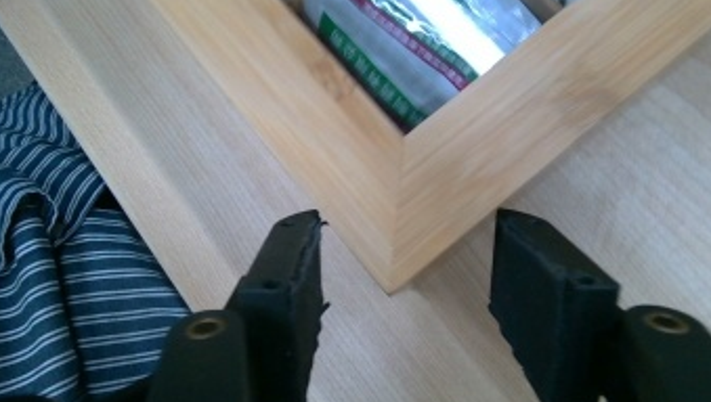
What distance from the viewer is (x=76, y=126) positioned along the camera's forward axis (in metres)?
0.223

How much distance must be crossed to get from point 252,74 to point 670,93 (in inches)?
6.48

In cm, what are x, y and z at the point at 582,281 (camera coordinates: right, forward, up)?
(3.6, 7.0, -1.3)

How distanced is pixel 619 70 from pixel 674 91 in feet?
0.350

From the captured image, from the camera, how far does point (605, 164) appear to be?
17.9 cm

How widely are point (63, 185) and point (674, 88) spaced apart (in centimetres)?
31.0

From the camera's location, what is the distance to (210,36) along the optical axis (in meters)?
0.126

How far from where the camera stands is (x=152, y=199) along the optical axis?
0.688 ft

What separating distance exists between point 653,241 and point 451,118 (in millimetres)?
119

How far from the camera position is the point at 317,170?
0.114 m

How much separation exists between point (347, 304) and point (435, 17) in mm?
115

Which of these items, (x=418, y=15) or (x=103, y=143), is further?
(x=103, y=143)

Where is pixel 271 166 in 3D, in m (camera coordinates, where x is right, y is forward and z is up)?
(-0.037, 0.203, 0.015)

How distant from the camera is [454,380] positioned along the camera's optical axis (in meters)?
0.175

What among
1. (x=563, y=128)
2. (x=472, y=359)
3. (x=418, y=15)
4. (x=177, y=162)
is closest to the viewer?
(x=563, y=128)

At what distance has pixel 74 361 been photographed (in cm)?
20.9

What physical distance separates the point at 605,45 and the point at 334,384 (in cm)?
15.1

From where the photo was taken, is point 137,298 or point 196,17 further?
point 137,298

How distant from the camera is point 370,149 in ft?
0.362

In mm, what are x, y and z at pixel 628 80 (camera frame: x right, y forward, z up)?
(60, 99, 27)

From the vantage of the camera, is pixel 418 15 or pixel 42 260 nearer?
pixel 418 15

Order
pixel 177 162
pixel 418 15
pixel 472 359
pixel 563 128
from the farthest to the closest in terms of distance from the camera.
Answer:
pixel 177 162
pixel 472 359
pixel 418 15
pixel 563 128

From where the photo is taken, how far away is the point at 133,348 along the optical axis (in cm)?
21.6
